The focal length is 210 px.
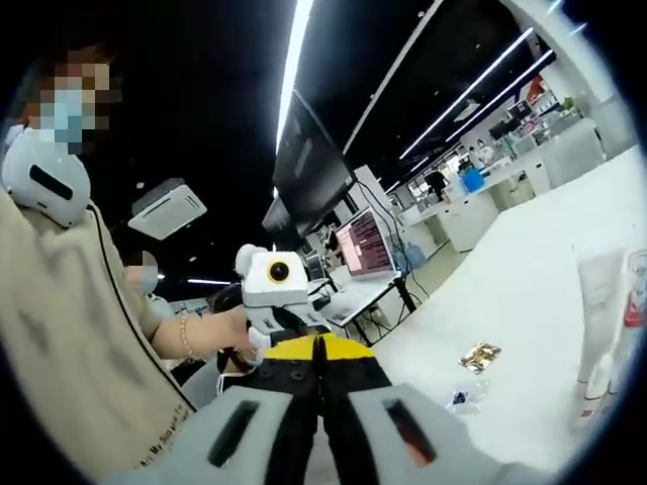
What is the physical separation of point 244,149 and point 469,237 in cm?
320.1

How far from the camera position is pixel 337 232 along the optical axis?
3.178 ft

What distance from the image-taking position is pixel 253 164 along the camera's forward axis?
279.1 cm

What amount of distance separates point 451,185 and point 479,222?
0.668 meters

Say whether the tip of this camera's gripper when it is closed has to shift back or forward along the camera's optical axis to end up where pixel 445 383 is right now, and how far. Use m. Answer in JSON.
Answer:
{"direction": "forward", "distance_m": 0.135}

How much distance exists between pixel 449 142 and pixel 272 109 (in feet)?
16.040

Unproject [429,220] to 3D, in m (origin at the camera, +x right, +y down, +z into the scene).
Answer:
(1.990, -0.392, 3.569)

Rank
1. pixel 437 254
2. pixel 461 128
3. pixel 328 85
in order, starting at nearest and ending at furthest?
pixel 328 85
pixel 437 254
pixel 461 128

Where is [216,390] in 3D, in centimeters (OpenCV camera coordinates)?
(-32.7, 46.5, 48.4)

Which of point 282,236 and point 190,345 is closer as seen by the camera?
point 190,345

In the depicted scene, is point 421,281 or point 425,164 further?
point 425,164

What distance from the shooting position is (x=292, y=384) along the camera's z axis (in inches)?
2.45

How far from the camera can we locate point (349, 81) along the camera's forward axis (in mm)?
2112

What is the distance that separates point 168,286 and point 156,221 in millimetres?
2750

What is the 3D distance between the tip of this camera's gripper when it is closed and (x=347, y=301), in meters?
0.606

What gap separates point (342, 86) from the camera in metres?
2.172

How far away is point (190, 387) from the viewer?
0.512 meters

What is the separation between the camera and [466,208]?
2247 mm

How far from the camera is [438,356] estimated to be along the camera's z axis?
0.347m

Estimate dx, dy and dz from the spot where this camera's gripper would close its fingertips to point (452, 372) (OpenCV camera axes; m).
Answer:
(0.226, 0.181, 0.149)

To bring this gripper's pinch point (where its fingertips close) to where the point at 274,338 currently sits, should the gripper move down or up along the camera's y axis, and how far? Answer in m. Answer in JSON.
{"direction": "down", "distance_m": 0.030}

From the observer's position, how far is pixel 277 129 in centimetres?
238.0

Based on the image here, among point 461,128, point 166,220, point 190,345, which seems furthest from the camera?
point 461,128

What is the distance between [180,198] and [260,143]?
4.069 feet

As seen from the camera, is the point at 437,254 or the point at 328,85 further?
the point at 437,254

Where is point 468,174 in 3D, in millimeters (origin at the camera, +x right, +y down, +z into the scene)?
(1960, -902, 2236)

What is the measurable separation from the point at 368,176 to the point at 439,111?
7.804ft
